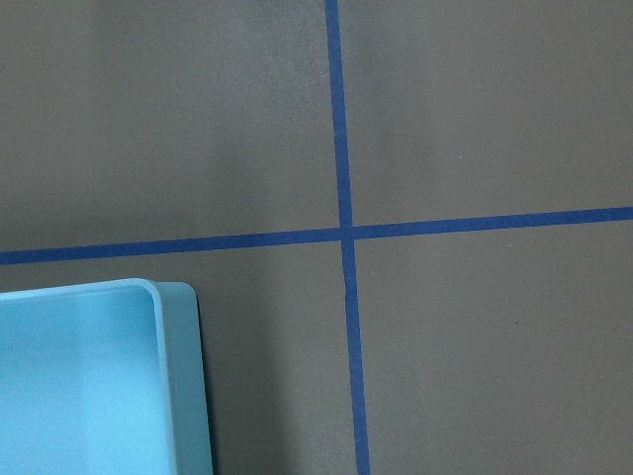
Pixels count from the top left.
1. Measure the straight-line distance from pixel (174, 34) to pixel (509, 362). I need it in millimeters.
About 375 mm
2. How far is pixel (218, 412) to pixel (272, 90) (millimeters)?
About 260 mm
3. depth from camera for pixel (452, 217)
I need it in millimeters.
About 363 mm
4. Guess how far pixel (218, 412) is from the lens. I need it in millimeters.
About 361 mm
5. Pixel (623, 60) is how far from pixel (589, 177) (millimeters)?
About 99 mm
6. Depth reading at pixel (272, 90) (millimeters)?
About 366 mm
